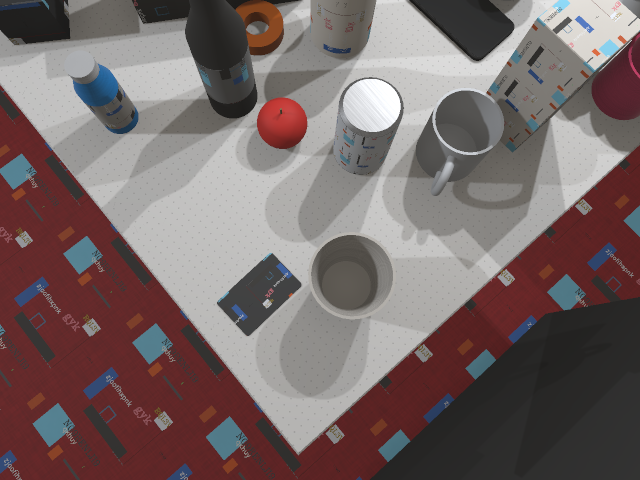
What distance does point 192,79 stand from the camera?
0.675 metres

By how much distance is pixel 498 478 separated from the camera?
0.882m

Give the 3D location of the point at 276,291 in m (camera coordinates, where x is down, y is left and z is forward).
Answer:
(0.059, 0.050, 0.621)

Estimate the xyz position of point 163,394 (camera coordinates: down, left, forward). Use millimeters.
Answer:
(420, 425, 1462)

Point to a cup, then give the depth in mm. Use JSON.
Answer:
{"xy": [352, 275], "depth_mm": 623}

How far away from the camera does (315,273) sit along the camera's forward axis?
56.9 centimetres

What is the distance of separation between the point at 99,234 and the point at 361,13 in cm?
119.4

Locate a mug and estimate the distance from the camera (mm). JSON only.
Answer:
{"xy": [461, 130], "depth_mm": 665}

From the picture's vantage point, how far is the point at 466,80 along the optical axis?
26.93 inches

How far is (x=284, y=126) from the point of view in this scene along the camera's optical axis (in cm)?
60.9

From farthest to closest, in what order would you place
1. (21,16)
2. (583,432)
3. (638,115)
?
(583,432) → (638,115) → (21,16)

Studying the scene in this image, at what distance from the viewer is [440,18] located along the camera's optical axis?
2.272ft

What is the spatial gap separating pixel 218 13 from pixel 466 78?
340mm

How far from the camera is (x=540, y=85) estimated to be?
0.542m

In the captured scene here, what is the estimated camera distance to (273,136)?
61.5 cm

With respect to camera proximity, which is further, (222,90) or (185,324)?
(185,324)

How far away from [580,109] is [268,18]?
40.9 cm

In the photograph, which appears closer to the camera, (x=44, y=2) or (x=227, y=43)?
(x=227, y=43)

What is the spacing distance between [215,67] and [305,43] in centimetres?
18.3
